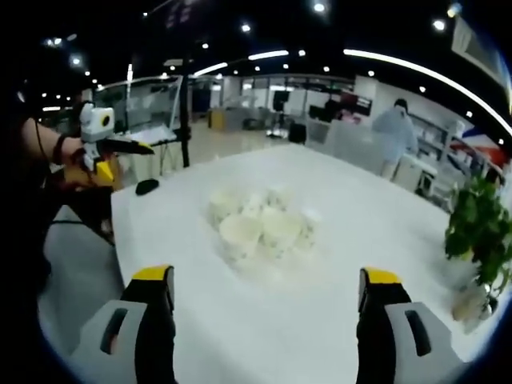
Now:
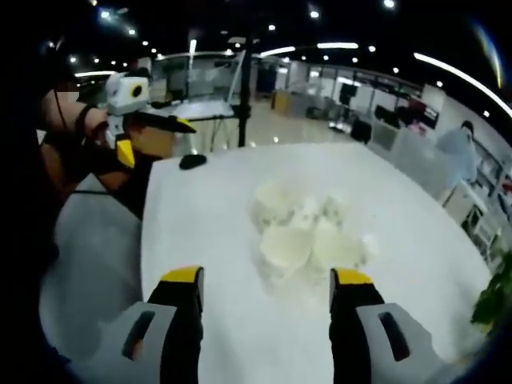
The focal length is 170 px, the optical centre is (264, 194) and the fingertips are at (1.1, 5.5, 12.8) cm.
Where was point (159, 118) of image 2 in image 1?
[124, 143]
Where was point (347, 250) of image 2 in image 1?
[293, 224]
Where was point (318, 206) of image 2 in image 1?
[262, 198]
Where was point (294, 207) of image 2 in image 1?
[243, 203]
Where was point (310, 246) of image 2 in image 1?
[260, 228]
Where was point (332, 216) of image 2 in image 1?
[275, 203]
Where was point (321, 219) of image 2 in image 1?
[265, 207]
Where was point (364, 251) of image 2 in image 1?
[310, 223]
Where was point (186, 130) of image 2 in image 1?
[147, 153]
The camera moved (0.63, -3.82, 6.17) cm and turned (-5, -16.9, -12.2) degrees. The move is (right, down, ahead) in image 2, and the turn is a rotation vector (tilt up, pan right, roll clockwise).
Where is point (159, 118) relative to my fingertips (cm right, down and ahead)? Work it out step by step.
Match in image 1: (124, 143)
Lens distortion: too large to triangulate
Estimated depth ≈ 21.4 cm
Right of the camera ≈ -16.8 cm
Down from the camera ≈ -12.3 cm
Offset = (right, down, depth) − fingertips = (-16.8, -12.3, 21.4) − (1.1, 5.5, 12.8) = (-17.9, -17.8, 8.6) cm
Between the fingers? no
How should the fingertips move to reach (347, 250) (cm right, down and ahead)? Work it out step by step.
Match in image 1: (293, 224)
Lens distortion: too large to triangulate
Estimated depth ≈ 23.1 cm
Right of the camera ≈ 12.8 cm
Down from the camera ≈ 8.7 cm
Offset = (right, down, depth) − fingertips = (12.8, 8.7, 23.1) − (1.1, 5.5, 12.8) = (11.7, 3.2, 10.3) cm
Between the fingers? no
